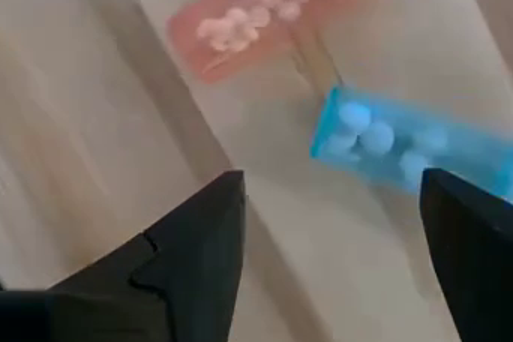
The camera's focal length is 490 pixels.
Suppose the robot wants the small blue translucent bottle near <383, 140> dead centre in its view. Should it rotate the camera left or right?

right

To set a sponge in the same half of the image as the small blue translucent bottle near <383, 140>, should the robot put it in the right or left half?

right

